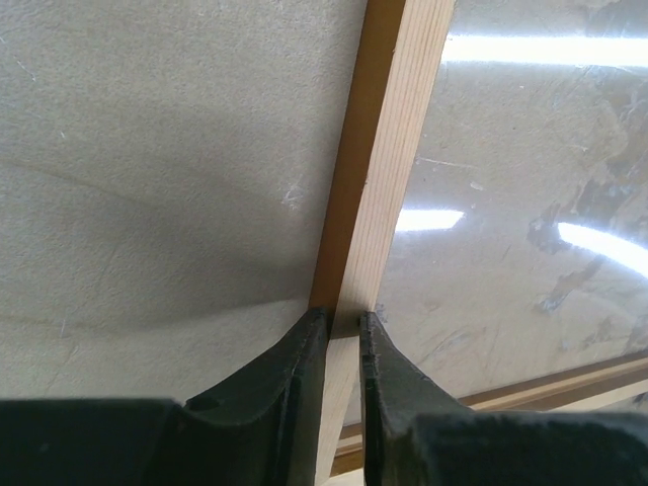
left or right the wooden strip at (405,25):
right
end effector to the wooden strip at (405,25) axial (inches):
1.5
